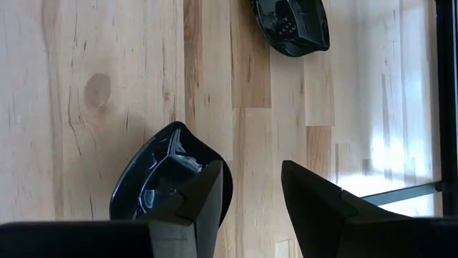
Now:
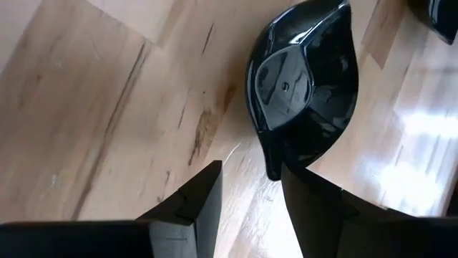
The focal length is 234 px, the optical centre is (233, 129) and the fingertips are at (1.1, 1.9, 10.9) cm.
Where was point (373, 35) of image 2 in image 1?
[241, 92]
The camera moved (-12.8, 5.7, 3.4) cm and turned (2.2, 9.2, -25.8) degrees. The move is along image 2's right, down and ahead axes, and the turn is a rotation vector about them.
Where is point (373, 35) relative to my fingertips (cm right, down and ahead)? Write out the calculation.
Match in image 1: (241, 92)
Lens distortion: small
Corrected for the turn = (241, 92) rotated by (-2.2, -9.2, 25.8) degrees = (218, 100)
Parallax in x = 218 − 373 = -155 px
Pixels from centre = 218 − 233 = -15 px
Depth = (focal length × move right − pixels from centre × move ahead) / parallax = (234 × (-12.8) − (-15) × 3.4) / (-155) = (-2995.2 − (-51)) / (-155) = -2944.2 / (-155) = 19.0 cm
Right of the camera = (x − centre x) × depth / focal length = (373 − 233) × 19.0 / 234 = 11.4 cm
Down from the camera = (y − centre y) × depth / focal length = (35 − 129) × 19.0 / 234 = -7.6 cm
Offset = (right, down, depth) − fingertips = (11.4, -7.6, 19.0) − (1.1, 1.9, 10.9) = (10.3, -9.5, 8.1) cm
If I closed now, would that point be between the fingertips? no
